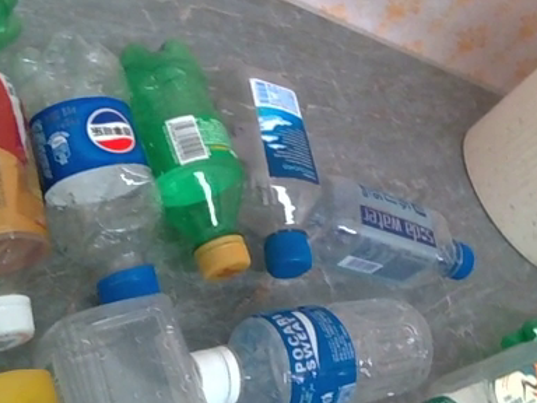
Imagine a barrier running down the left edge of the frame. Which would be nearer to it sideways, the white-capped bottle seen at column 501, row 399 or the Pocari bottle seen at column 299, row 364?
the Pocari bottle

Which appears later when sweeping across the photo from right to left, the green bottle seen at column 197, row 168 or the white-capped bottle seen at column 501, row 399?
the green bottle

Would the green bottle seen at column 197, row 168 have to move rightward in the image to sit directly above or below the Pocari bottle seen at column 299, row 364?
yes

